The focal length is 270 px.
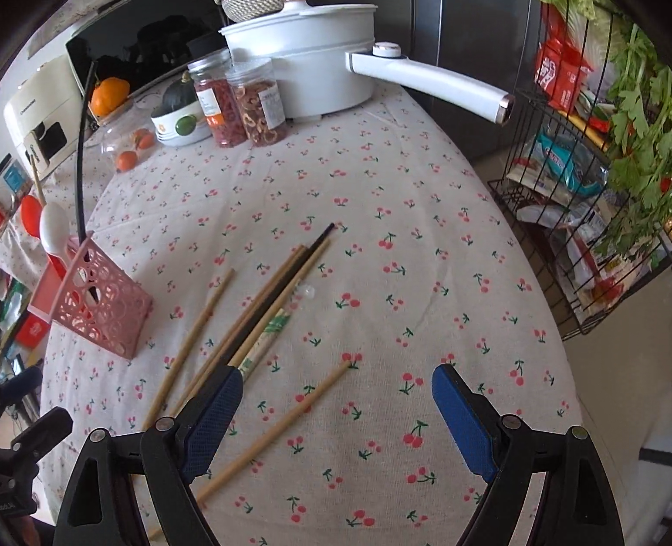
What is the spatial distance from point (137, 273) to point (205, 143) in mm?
242

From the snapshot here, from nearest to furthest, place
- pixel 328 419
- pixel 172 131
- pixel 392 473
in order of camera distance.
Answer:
pixel 392 473, pixel 328 419, pixel 172 131

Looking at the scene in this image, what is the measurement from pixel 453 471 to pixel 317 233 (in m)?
0.215

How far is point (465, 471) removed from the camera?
0.389 ft

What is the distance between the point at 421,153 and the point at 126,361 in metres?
0.391

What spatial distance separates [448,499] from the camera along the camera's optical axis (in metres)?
0.109

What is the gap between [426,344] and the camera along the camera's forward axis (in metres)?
0.174

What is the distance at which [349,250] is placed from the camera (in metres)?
0.224

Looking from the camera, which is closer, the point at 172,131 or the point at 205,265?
the point at 205,265

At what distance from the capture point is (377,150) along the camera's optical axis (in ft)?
0.985

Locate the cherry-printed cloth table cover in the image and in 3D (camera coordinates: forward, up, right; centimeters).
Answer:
(380, 259), at (21.6, 1.1, 3.6)

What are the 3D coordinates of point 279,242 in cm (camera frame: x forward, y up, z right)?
(23.7, 2.8, -5.1)

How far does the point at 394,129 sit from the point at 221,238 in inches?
10.42

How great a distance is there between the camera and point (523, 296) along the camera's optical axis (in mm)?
180

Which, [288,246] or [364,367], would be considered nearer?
[364,367]

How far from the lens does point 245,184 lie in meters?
0.287

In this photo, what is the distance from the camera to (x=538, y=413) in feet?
0.422

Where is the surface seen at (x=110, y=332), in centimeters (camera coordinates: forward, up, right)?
(16.2, -4.4, -18.9)
